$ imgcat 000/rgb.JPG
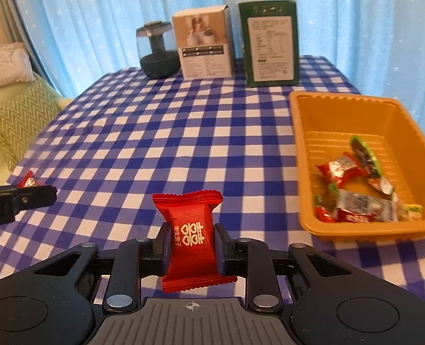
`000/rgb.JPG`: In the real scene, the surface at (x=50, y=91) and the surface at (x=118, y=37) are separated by 23.6 in, point to point.
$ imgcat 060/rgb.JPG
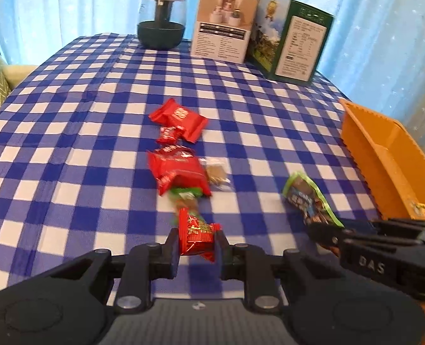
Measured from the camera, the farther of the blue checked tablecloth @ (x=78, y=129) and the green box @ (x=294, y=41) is the green box.
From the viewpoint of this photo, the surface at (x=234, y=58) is 21.2 in away.
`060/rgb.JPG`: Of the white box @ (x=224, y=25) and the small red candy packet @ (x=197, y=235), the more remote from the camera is the white box.
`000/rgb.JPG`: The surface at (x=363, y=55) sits 26.7 in from the camera.
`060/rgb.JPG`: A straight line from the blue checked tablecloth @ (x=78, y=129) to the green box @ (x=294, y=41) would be 18.2 in long.
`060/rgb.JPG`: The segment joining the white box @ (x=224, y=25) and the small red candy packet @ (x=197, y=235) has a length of 20.1 in.
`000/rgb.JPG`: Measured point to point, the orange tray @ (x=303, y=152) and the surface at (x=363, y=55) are 27.1 in apart.
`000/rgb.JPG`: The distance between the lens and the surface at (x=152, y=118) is 20.0 in.
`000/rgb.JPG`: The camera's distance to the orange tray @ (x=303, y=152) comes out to 11.1 in.
